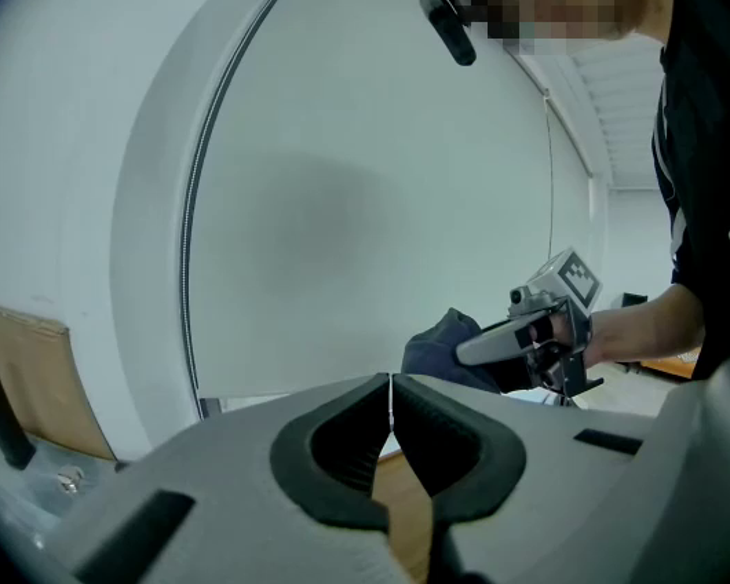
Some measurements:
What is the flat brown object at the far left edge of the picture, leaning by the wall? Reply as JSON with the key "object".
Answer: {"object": "piece of cardboard"}
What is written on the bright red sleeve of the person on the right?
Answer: The sleeve is black, not red.
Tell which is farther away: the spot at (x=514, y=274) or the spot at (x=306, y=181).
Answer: the spot at (x=514, y=274)
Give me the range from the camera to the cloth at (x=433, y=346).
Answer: 7.6 inches
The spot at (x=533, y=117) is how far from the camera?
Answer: 29.9 inches
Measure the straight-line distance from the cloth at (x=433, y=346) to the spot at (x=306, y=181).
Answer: 16.8 inches
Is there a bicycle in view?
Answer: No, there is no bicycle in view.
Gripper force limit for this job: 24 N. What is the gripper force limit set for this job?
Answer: 24 N
